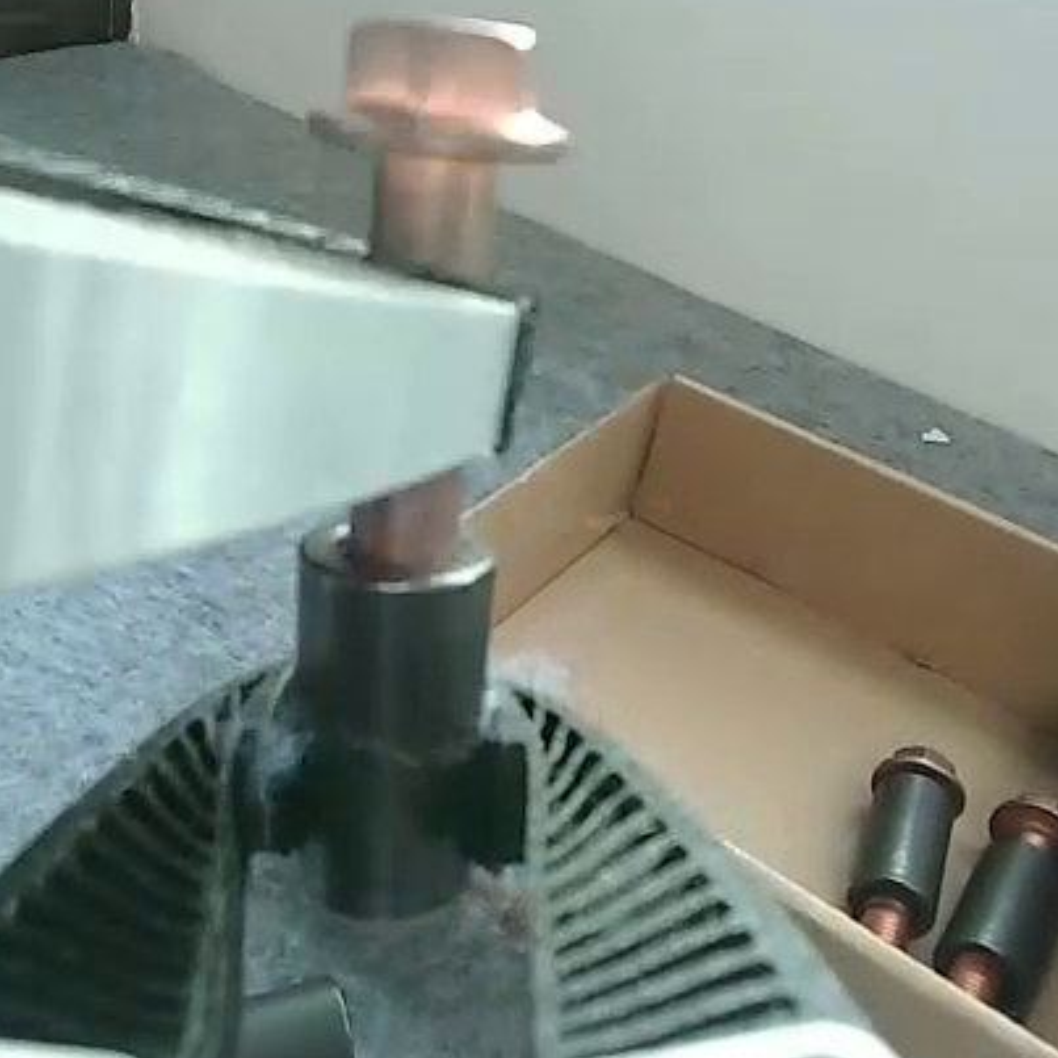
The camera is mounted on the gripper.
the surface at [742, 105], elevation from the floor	8.4 centimeters.
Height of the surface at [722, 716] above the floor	0.0 centimeters.
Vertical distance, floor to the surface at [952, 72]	11.8 centimeters.
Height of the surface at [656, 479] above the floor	2.0 centimeters.
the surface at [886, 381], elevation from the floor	0.0 centimeters.
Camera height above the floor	21.4 centimeters.
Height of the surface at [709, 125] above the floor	7.2 centimeters.
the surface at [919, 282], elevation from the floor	4.2 centimeters.
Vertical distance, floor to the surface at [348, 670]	14.1 centimeters.
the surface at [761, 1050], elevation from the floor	14.8 centimeters.
